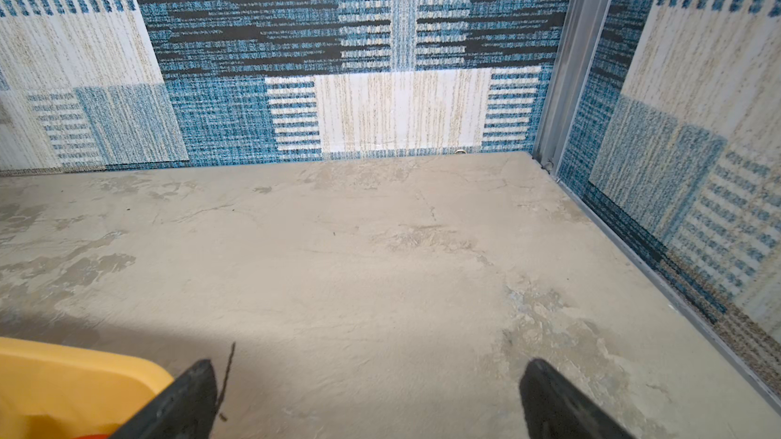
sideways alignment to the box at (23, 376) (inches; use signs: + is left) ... +7
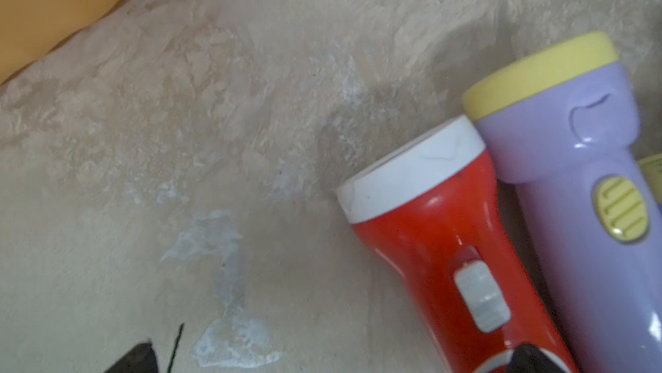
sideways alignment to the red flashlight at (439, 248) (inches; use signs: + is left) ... -1
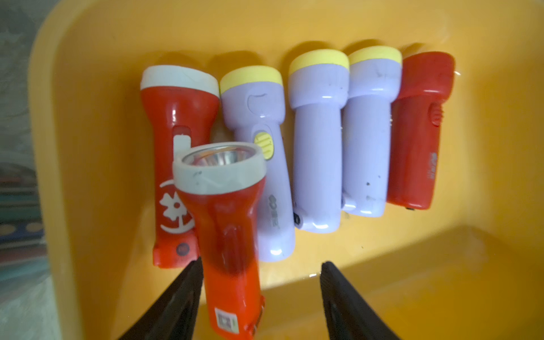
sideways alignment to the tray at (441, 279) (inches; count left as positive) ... -7
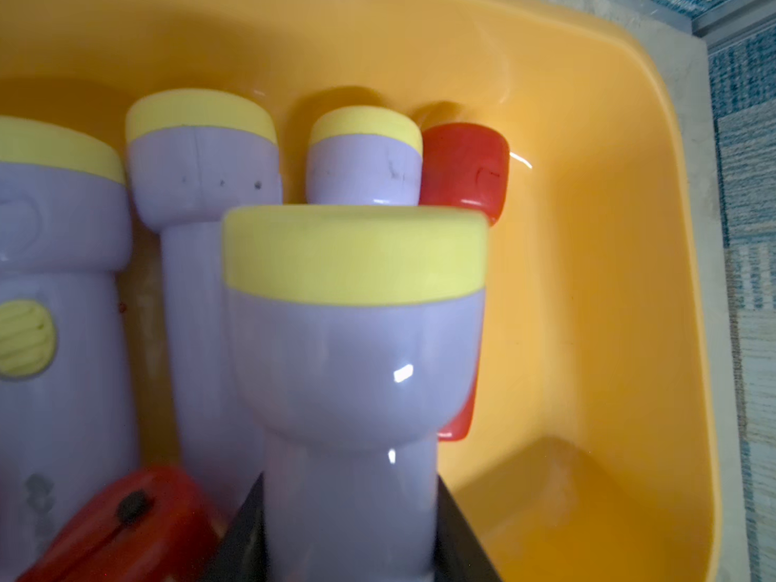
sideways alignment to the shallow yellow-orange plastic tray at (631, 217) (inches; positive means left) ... -5
